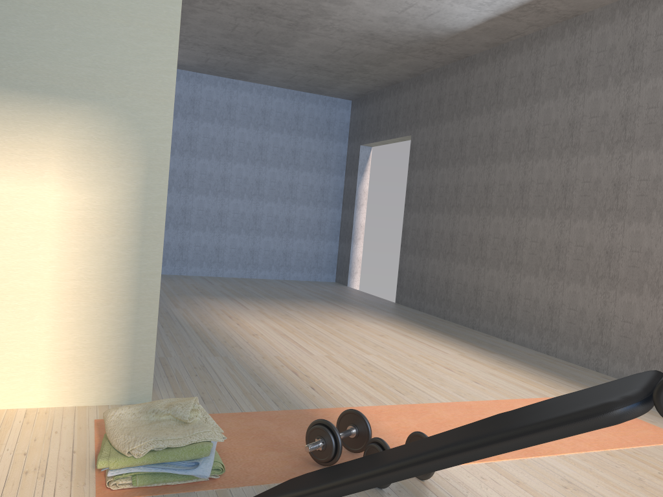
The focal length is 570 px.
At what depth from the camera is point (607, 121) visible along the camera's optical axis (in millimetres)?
4309

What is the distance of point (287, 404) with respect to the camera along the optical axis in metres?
2.88

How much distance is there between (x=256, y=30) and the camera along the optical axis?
574 centimetres

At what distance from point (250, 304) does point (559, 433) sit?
199 inches

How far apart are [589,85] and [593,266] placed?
4.66ft

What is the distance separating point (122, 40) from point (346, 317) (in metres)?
3.67

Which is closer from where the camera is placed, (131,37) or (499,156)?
(131,37)

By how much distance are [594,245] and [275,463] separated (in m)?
3.20

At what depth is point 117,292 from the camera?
8.61 ft

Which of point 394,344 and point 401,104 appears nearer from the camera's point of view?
point 394,344

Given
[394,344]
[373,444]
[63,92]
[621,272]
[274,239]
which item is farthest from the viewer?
[274,239]

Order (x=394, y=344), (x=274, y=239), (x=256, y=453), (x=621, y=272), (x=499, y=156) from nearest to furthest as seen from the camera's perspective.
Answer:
(x=256, y=453) < (x=621, y=272) < (x=394, y=344) < (x=499, y=156) < (x=274, y=239)

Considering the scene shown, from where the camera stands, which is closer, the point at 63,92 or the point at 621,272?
the point at 63,92

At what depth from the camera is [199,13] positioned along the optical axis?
540cm

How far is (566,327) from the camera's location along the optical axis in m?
4.55

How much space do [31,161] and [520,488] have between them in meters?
2.38

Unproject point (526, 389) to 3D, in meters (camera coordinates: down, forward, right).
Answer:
(0.88, 3.57, 1.21)

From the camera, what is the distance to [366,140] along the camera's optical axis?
812cm

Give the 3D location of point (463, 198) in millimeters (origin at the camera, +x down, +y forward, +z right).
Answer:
(-510, 5915, 1357)

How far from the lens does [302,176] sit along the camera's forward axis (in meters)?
8.46

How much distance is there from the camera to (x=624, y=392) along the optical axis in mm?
1043

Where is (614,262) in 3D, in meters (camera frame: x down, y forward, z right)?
(0.10, 4.17, 2.06)

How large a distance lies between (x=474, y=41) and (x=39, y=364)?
15.4ft
